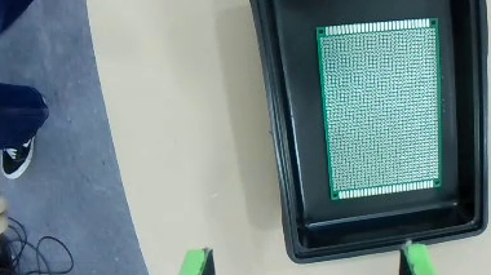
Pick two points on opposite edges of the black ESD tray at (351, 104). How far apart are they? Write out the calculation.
Physical size ≈ 13.3 cm
Edge pixels: (270, 116), (486, 86)
Size in pixels = √((486 - 270)² + (116 - 86)²) = 218 px
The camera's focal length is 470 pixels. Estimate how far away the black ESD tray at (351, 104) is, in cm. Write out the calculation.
Depth = focal length · physical size / size in pixels = 470 · 13.3 / 218 = 28.7 cm
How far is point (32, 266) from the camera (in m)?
1.308
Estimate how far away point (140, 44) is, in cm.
28.6
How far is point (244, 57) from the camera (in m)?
0.292
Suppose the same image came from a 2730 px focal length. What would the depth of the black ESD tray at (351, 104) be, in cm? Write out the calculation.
Depth = focal length · physical size / size in pixels = 2730 · 13.3 / 218 = 166.6 cm
